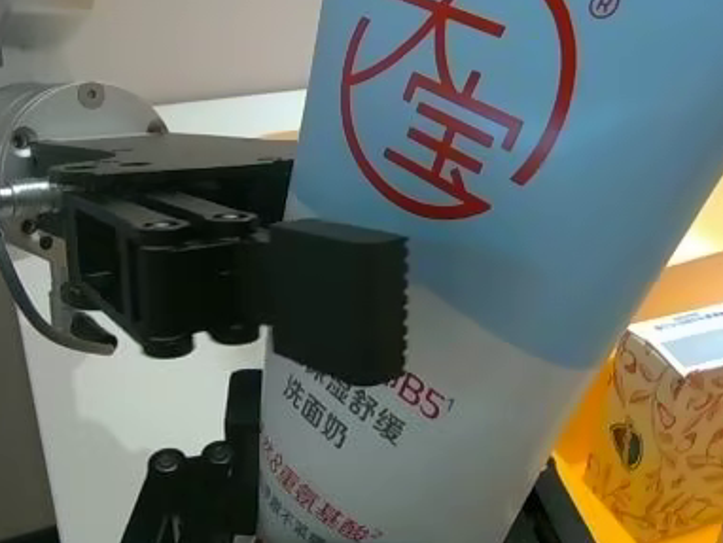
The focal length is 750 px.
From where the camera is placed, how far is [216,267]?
0.355 feet

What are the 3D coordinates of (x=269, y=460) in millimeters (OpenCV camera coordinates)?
(-16, 33, 131)

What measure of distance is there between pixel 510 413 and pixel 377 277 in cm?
3.0

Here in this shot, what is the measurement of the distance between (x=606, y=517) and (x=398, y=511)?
0.585 ft

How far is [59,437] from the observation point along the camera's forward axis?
377 millimetres

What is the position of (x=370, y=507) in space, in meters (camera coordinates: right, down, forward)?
(0.001, 0.037, 0.119)

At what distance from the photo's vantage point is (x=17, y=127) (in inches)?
7.95

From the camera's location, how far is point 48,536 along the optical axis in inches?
41.14

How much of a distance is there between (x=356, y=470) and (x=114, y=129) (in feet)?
0.479

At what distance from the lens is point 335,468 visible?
0.390 ft

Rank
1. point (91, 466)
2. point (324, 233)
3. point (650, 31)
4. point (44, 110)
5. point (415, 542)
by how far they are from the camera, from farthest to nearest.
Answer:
point (91, 466) > point (44, 110) > point (415, 542) > point (324, 233) > point (650, 31)

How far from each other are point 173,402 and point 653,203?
357mm

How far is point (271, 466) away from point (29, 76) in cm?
18.1

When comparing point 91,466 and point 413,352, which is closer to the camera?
point 413,352

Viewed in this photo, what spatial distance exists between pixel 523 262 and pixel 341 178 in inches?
1.09

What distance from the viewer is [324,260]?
9.7 centimetres

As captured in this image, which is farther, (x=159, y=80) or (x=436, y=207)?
(x=159, y=80)

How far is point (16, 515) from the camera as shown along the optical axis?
1.009 metres

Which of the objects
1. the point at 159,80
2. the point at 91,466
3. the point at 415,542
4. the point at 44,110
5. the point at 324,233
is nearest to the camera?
the point at 324,233

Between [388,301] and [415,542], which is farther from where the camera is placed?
[415,542]

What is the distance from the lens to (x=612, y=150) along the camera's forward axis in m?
0.083

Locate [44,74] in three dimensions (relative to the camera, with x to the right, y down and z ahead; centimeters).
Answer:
(-11.0, -6.8, 24.8)

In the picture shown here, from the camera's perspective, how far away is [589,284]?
0.095m
